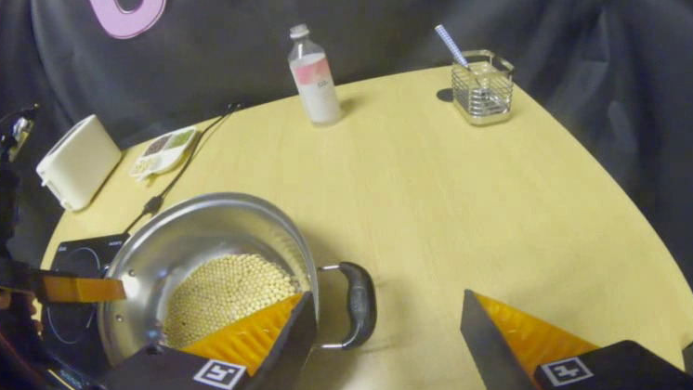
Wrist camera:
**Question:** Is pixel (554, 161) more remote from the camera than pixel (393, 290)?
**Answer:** Yep.

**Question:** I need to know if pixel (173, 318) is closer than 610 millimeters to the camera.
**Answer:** Yep.

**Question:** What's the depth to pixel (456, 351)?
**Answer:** Approximately 211 millimeters.

